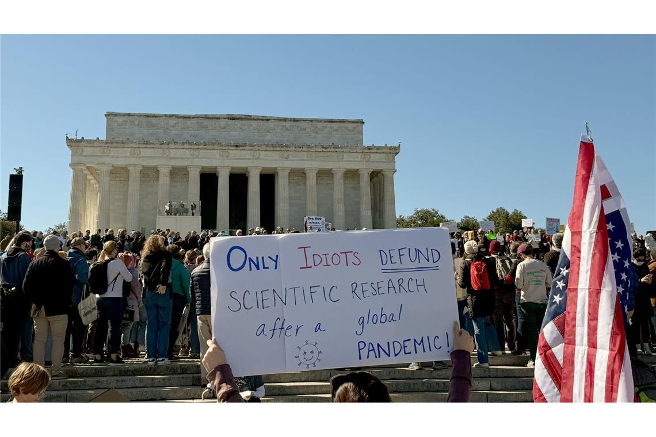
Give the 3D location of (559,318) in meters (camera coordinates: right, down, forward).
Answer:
(2.16, 0.93, 5.01)

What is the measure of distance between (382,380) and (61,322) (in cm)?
565

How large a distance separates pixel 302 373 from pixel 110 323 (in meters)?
3.77

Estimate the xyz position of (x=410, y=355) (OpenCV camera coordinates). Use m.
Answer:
(0.70, 1.18, 4.61)

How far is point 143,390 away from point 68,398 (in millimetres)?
1123

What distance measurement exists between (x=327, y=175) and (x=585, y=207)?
52118 millimetres

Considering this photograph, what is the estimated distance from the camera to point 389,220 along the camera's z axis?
5512 centimetres

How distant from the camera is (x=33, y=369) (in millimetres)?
4348

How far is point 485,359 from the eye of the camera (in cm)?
1023

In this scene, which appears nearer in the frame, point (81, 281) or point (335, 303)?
point (335, 303)

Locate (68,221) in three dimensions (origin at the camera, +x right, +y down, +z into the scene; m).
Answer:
(-24.47, 0.24, 50.62)

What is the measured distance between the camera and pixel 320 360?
450 cm

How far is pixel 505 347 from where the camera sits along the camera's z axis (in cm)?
1339

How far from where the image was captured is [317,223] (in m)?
31.9

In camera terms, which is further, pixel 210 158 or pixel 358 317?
pixel 210 158

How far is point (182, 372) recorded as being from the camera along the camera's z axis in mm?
10047

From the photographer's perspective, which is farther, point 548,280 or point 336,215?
point 336,215

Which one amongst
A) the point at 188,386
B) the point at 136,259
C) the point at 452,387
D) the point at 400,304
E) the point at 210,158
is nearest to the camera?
the point at 452,387

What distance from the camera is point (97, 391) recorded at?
865 centimetres

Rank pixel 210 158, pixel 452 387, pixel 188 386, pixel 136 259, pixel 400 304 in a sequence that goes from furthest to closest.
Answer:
pixel 210 158
pixel 136 259
pixel 188 386
pixel 400 304
pixel 452 387

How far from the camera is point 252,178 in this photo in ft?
176

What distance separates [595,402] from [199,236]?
2436cm

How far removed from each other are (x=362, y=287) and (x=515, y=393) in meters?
5.86
